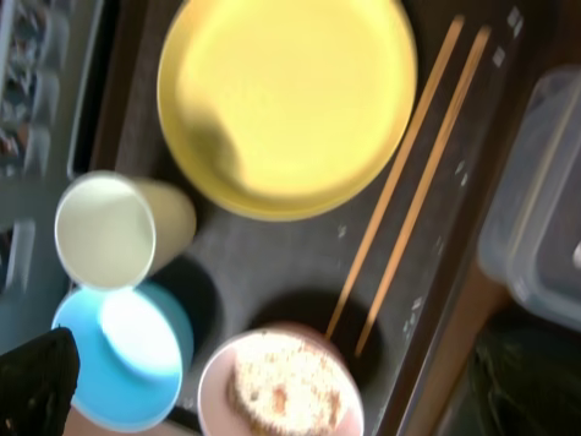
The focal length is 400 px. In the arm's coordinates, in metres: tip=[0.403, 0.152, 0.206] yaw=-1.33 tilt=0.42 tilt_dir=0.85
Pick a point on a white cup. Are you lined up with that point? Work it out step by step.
White cup: pixel (126, 218)
Spot straight below the gripper: (337, 241)
Gap right in the image ≈ -0.161 m
Gap up in the image ≈ 0.015 m
Image right, in the arm's axes = (cos(yaw), sin(yaw)) = (cos(-1.33), sin(-1.33)) = (0.238, -0.971)
Image up, in the arm's axes = (-sin(yaw), cos(yaw)) = (0.971, 0.238)
Move = gap right × image right + gap up × image up = -0.161 × (0.238, -0.971) + 0.015 × (0.971, 0.238) = (-0.024, 0.160) m
Goal = tip + move = (0.403, 0.152) + (-0.024, 0.160) = (0.379, 0.312) m
Length of the move = √((-0.024)² + 0.160²) = 0.162 m
Lined up (within 0.02 m)? 0.162 ≥ 0.02, so no
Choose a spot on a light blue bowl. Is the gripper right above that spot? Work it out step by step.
Light blue bowl: pixel (126, 393)
Spot straight below the gripper: (337, 241)
Gap right in the image ≈ -0.176 m
Gap up in the image ≈ -0.140 m
Image right, in the arm's axes = (cos(yaw), sin(yaw)) = (cos(-1.33), sin(-1.33)) = (0.238, -0.971)
Image up, in the arm's axes = (-sin(yaw), cos(yaw)) = (0.971, 0.238)
Move = gap right × image right + gap up × image up = -0.176 × (0.238, -0.971) + (-0.140) × (0.971, 0.238) = (-0.178, 0.138) m
Goal = tip + move = (0.403, 0.152) + (-0.178, 0.138) = (0.225, 0.290) m
Length of the move = √((-0.178)² + 0.138²) = 0.225 m
Lined up (within 0.02 m)? 0.225 ≥ 0.02, so no
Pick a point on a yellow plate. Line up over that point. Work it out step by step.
Yellow plate: pixel (286, 80)
Spot straight below the gripper: (337, 241)
Gap right in the image ≈ -0.041 m
Gap up in the image ≈ 0.120 m
Image right, in the arm's axes = (cos(yaw), sin(yaw)) = (cos(-1.33), sin(-1.33)) = (0.238, -0.971)
Image up, in the arm's axes = (-sin(yaw), cos(yaw)) = (0.971, 0.238)
Move = gap right × image right + gap up × image up = -0.041 × (0.238, -0.971) + 0.120 × (0.971, 0.238) = (0.107, 0.068) m
Goal = tip + move = (0.403, 0.152) + (0.107, 0.068) = (0.510, 0.220) m
Length of the move = √(0.107² + 0.068²) = 0.127 m
Lined up before the move (within 0.02 m)? 0.127 ≥ 0.02, so no
